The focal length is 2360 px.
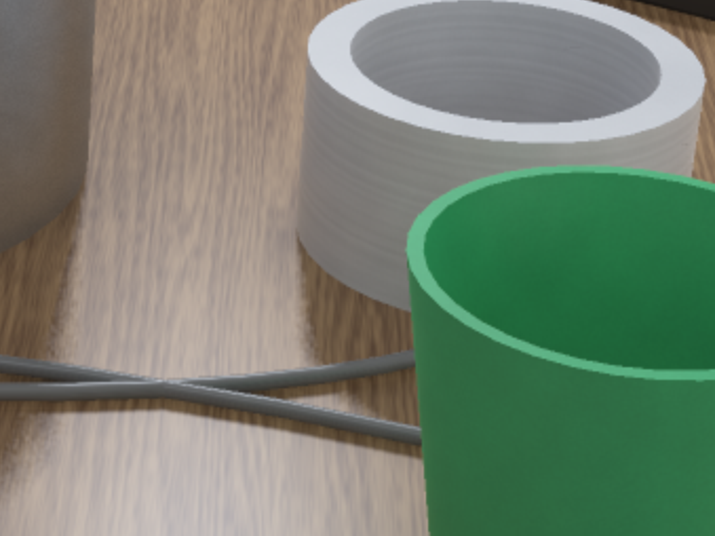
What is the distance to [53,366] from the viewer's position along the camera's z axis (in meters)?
0.522

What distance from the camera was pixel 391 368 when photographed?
535mm

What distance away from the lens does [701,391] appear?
38.7 cm

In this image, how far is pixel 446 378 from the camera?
1.339 ft

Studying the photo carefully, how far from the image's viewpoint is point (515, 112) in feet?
2.058

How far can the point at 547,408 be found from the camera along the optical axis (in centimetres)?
39.3

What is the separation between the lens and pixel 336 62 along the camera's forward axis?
571 mm

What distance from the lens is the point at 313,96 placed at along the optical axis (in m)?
0.570
